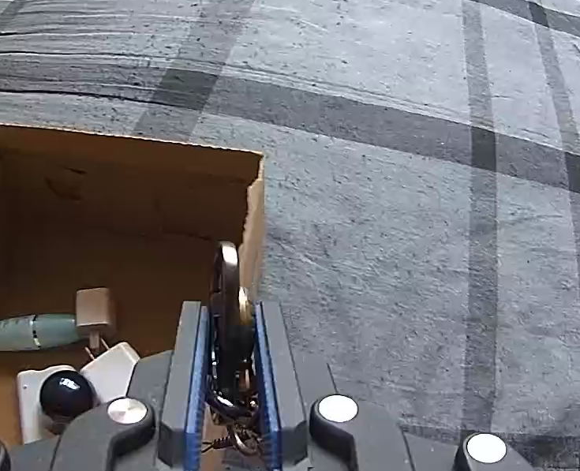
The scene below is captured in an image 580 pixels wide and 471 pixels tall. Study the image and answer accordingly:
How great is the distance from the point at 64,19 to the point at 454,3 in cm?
52.1

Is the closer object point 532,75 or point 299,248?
point 299,248

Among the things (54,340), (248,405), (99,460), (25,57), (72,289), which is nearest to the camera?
(99,460)

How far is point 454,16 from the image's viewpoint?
1.866ft

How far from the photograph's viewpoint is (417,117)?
0.474 m

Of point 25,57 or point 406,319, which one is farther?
point 25,57

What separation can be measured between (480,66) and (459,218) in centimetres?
22.5

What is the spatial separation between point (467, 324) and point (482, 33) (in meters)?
0.394

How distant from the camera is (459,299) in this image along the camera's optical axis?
37.9cm

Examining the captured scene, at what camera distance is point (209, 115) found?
1.488 ft

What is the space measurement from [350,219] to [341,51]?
0.220m

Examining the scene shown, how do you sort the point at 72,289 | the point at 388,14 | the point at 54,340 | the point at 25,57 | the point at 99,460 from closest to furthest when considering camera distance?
the point at 99,460, the point at 54,340, the point at 72,289, the point at 25,57, the point at 388,14

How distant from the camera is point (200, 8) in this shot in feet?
1.771

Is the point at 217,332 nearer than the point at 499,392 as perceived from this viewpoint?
Yes

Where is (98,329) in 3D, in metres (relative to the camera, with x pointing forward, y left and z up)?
(0.321, 0.134, -0.069)

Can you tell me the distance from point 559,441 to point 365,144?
12.52 inches

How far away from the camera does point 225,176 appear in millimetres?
312

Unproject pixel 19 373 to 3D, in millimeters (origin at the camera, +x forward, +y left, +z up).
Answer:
(305, 193, -106)

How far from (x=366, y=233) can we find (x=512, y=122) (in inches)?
9.10

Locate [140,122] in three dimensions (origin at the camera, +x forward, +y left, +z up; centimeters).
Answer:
(44.5, 14.3, 10.8)

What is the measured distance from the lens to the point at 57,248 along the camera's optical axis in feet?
1.223

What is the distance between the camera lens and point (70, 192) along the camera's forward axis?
13.87 inches

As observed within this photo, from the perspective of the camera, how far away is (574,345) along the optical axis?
362 mm
